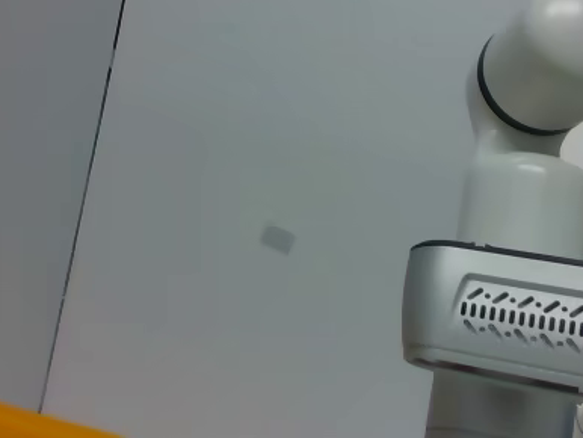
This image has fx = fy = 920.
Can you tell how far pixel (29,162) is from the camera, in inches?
30.2 in from the camera.
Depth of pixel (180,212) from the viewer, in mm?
Pixel (180,212) sits about 857 mm away.
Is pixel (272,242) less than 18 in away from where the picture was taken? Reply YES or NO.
NO
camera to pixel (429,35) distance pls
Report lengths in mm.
Pixel (429,35) sits about 833 mm away.
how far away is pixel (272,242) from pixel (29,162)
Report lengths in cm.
It comes to 22.8 cm.
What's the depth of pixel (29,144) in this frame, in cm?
Estimated at 76.2 cm.
